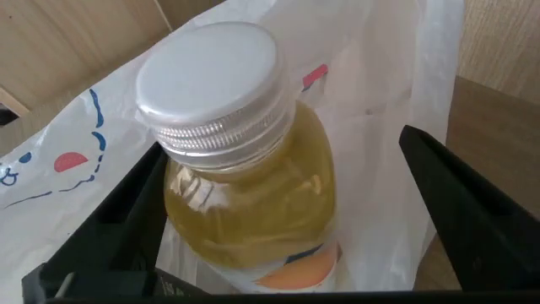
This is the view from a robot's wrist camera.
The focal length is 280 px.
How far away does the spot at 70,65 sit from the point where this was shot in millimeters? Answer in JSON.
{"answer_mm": 447}
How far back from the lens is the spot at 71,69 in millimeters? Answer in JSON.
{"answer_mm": 449}
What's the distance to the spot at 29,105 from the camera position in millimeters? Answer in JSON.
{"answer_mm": 446}
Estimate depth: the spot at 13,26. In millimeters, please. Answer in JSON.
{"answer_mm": 387}
